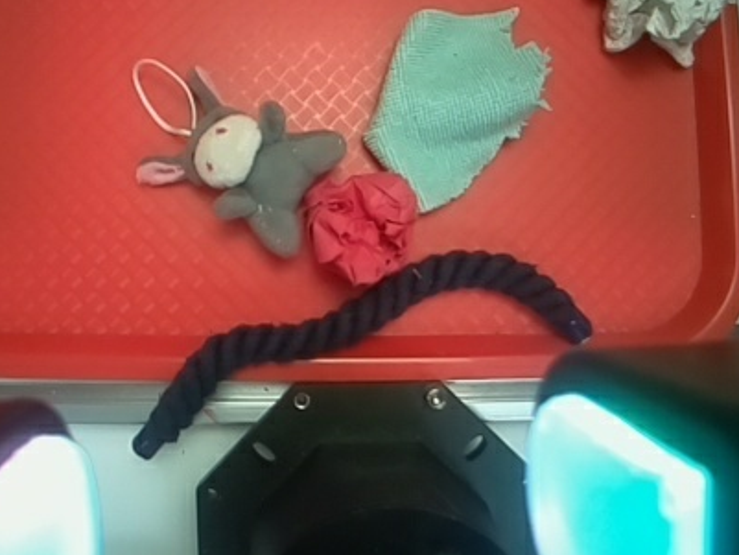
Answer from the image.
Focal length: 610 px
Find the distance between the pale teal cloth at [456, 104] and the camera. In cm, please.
26.9 centimeters
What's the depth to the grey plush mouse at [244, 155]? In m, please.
0.248 meters
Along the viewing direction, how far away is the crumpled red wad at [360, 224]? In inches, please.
9.9 inches
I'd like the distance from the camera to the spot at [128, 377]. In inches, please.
10.5 inches
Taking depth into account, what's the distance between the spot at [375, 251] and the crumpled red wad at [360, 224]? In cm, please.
1.3 centimeters
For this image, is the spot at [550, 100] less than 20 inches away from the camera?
yes
